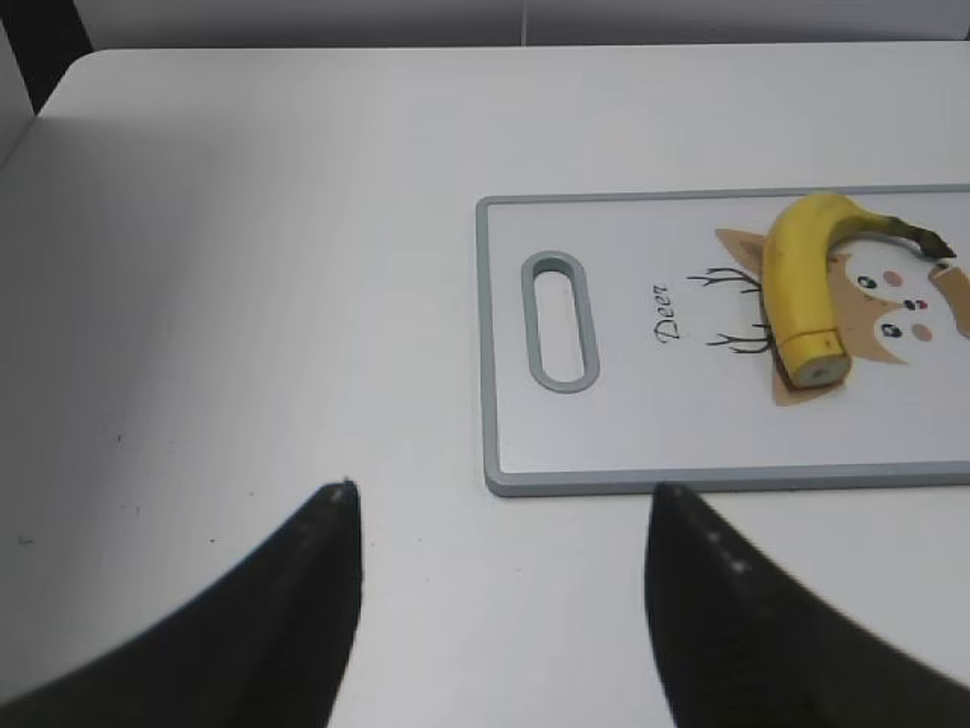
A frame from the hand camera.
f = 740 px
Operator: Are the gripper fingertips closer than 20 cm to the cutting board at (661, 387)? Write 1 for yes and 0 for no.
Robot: 0
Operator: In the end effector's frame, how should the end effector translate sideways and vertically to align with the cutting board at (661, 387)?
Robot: 9.4 cm to the right and 10.1 cm down
